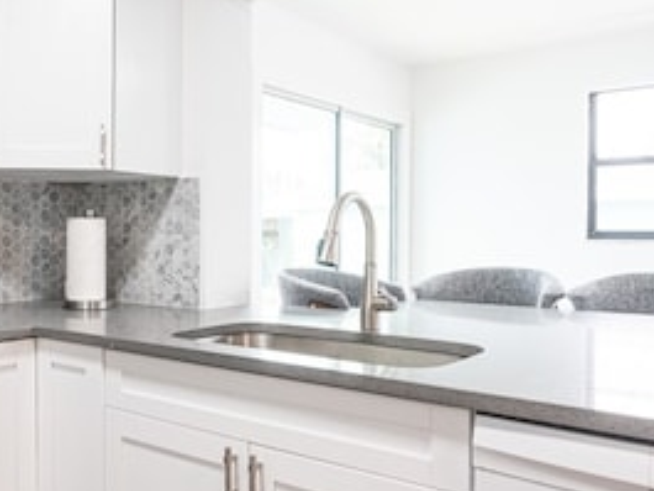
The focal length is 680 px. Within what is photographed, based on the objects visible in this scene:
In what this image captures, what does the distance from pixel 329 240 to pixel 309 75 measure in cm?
277

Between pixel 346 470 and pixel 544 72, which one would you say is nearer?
pixel 346 470

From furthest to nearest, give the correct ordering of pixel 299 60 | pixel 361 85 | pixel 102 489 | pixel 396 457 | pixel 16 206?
pixel 361 85 > pixel 299 60 > pixel 16 206 > pixel 102 489 > pixel 396 457

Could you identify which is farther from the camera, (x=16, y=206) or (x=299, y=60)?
(x=299, y=60)

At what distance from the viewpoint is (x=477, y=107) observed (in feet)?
18.8

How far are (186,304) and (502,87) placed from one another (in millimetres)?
3963

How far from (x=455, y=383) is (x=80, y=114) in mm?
1416

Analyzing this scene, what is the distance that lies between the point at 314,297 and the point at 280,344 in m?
0.43

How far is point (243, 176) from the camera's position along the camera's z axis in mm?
2539

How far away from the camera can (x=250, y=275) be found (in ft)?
8.49

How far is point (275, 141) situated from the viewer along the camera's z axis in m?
4.41

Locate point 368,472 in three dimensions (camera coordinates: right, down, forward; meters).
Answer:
(0.07, 0.44, 1.37)

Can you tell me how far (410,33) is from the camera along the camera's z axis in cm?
493

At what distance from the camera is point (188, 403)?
162cm

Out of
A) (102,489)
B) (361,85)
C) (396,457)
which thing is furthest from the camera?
(361,85)

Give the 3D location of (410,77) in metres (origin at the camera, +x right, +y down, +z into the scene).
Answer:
(0.64, -1.40, 5.98)

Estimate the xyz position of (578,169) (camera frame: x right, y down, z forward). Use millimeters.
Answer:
(1710, -547, 5373)

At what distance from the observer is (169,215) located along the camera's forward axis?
2.45 m

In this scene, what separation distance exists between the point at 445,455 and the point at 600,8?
158 inches

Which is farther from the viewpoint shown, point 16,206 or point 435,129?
point 435,129

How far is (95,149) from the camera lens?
2.07m

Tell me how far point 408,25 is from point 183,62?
2687 millimetres

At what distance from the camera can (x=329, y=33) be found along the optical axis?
15.6 feet
